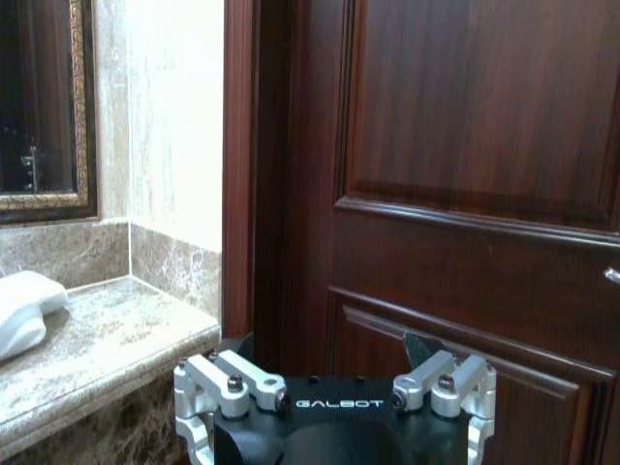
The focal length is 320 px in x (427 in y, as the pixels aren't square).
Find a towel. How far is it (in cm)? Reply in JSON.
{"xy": [24, 309], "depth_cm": 48.4}
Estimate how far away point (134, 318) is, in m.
0.65
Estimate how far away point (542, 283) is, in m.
0.46
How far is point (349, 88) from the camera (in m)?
0.59
